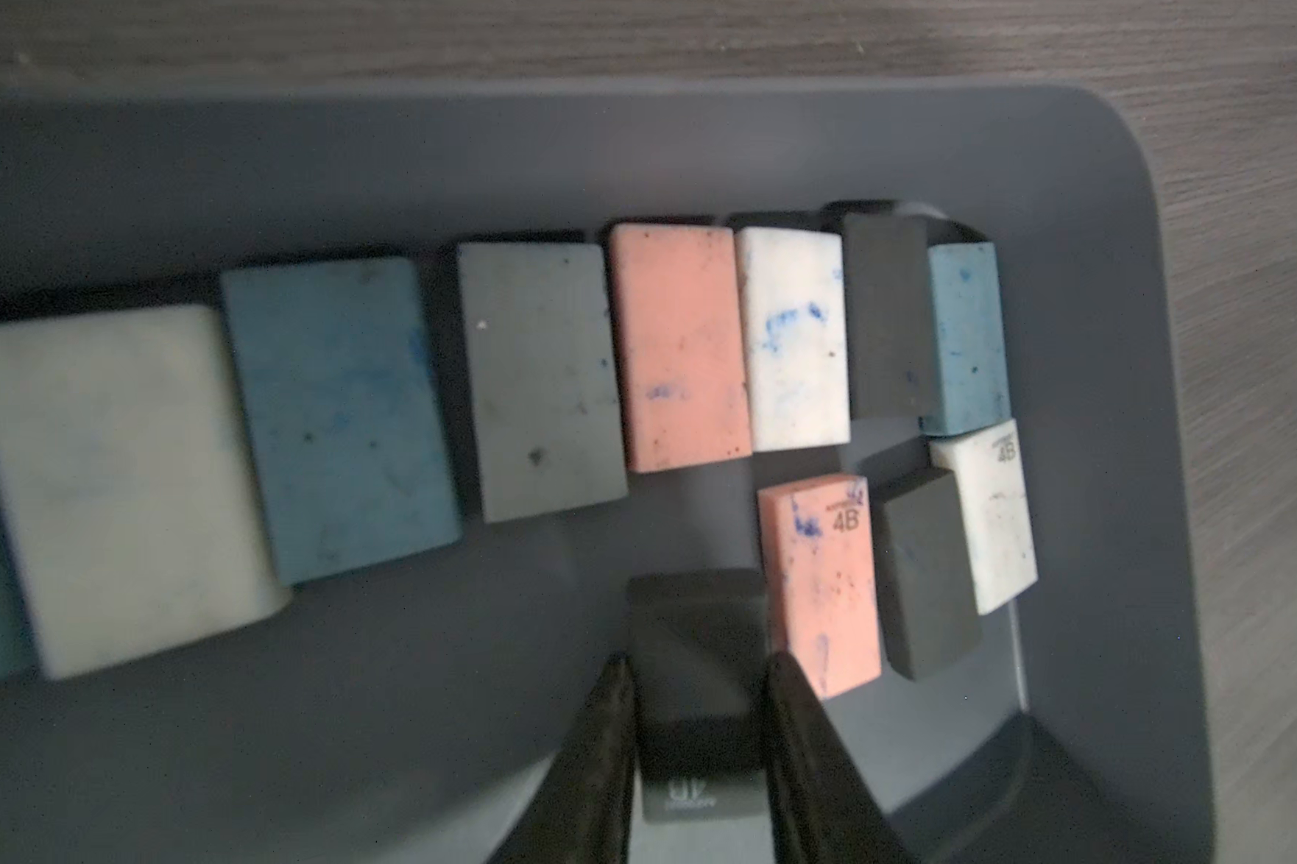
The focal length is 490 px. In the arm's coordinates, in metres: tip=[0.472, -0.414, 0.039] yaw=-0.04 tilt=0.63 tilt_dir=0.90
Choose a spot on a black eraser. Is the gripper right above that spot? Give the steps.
Black eraser: pixel (695, 631)
Where the gripper would land: (692, 684)
Offset right in the image ~ -0.005 m
Offset up in the image ~ 0.015 m
Image right, in the arm's axes = (cos(yaw), sin(yaw)) = (cos(-0.04), sin(-0.04)) = (0.999, -0.040)
Image up, in the arm's axes = (-sin(yaw), cos(yaw)) = (0.040, 0.999)
Move = offset right * image right + offset up * image up = -0.005 * (0.999, -0.040) + 0.015 * (0.040, 0.999) = (-0.004, 0.015) m
Target = tip + move = (0.472, -0.414) + (-0.004, 0.015) = (0.468, -0.399) m
Length of the move = sqrt((-0.004)**2 + 0.015**2) = 0.016 m
Lined up (within 0.02 m)? 0.016 < 0.02, so yes
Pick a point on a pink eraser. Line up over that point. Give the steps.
Pink eraser: pixel (818, 585)
Where the gripper would land: (692, 684)
Offset right in the image ~ 0.030 m
Offset up in the image ~ 0.014 m
Image right, in the arm's axes = (cos(yaw), sin(yaw)) = (cos(-0.04), sin(-0.04)) = (0.999, -0.040)
Image up, in the arm's axes = (-sin(yaw), cos(yaw)) = (0.040, 0.999)
Move = offset right * image right + offset up * image up = 0.030 * (0.999, -0.040) + 0.014 * (0.040, 0.999) = (0.031, 0.013) m
Target = tip + move = (0.472, -0.414) + (0.031, 0.013) = (0.503, -0.401) m
Length of the move = sqrt(0.031**2 + 0.013**2) = 0.034 m
Lined up already (within 0.02 m)? 0.034 >= 0.02, so no
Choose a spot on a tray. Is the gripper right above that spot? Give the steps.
Tray: pixel (1119, 364)
Where the gripper would land: (692, 684)
Offset right in the image ~ 0.101 m
Offset up in the image ~ 0.060 m
Image right, in the arm's axes = (cos(yaw), sin(yaw)) = (cos(-0.04), sin(-0.04)) = (0.999, -0.040)
Image up, in the arm's axes = (-sin(yaw), cos(yaw)) = (0.040, 0.999)
Move = offset right * image right + offset up * image up = 0.101 * (0.999, -0.040) + 0.060 * (0.040, 0.999) = (0.103, 0.056) m
Target = tip + move = (0.472, -0.414) + (0.103, 0.056) = (0.575, -0.358) m
Length of the move = sqrt(0.103**2 + 0.056**2) = 0.117 m
Lined up (within 0.02 m)? 0.117 >= 0.02, so no
